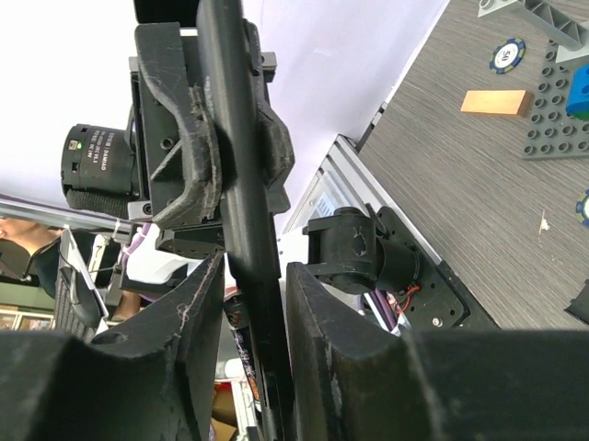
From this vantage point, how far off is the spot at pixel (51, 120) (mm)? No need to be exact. 570
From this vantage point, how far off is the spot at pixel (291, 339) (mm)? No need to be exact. 110
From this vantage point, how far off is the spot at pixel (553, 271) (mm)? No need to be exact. 375
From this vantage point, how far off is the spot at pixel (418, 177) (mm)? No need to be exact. 545
